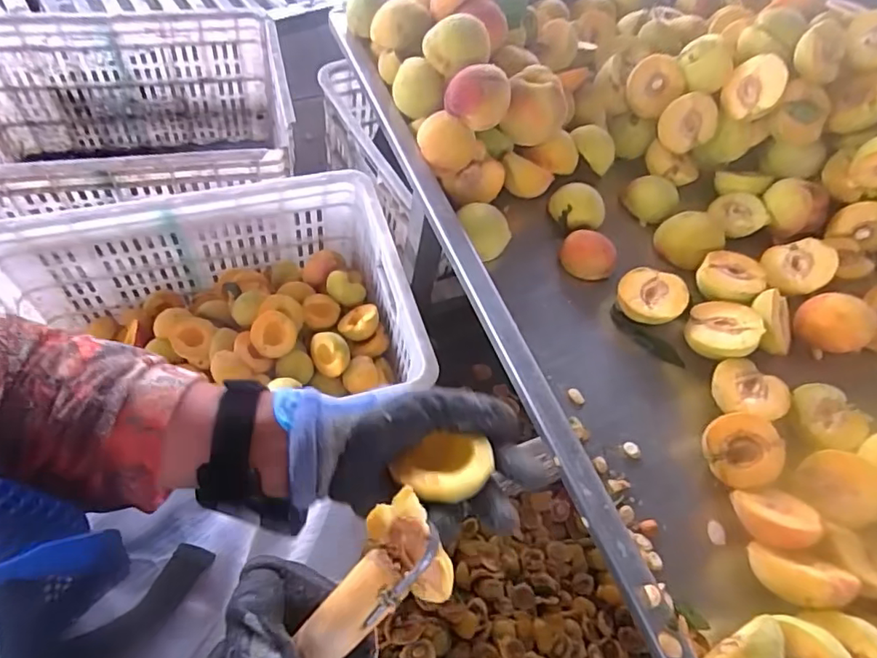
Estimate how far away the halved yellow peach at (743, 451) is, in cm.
46.1
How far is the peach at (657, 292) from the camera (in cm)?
53.7
